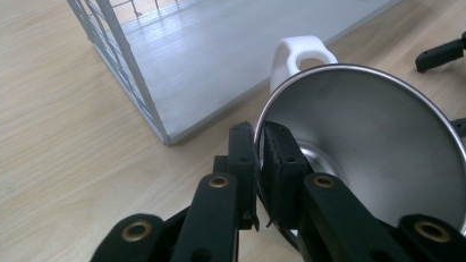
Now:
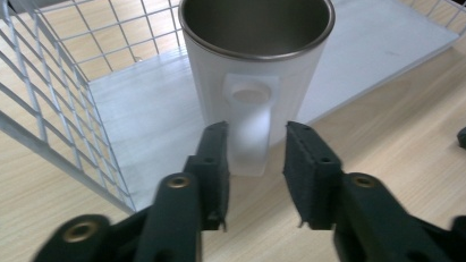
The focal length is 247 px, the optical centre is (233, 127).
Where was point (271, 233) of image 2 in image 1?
hidden
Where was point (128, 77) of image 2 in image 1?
[135, 30]
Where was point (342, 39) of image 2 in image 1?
out of view
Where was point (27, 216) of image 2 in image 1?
[68, 151]
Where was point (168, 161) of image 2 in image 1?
[187, 95]
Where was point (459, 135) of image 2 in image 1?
[417, 60]
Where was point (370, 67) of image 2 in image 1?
[346, 12]
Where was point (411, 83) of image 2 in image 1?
[379, 25]
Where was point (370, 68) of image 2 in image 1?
[346, 13]
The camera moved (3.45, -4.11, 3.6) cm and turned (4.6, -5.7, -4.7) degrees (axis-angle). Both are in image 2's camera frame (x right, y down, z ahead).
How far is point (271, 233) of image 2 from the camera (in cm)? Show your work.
Same point in image 1: hidden, so can't triangulate
Estimated depth ≈ 18.3 cm
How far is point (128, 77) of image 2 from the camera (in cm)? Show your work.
Same point in image 1: (135, 30)
Lens distortion: small
Corrected for the turn = (135, 30) rotated by (-4.6, 5.7, 4.7) degrees = (172, 49)
Shift in x = 172 - 128 = 44 px
Pixels from centre = 172 - 233 = -61 px
Depth = (focal length × move right - pixels from centre × move ahead) / shift = (247 × 3.45 - (-61) × 3.6) / 44 = (852.15 - (-219.6)) / 44 = 1071.75 / 44 = 24.4 cm
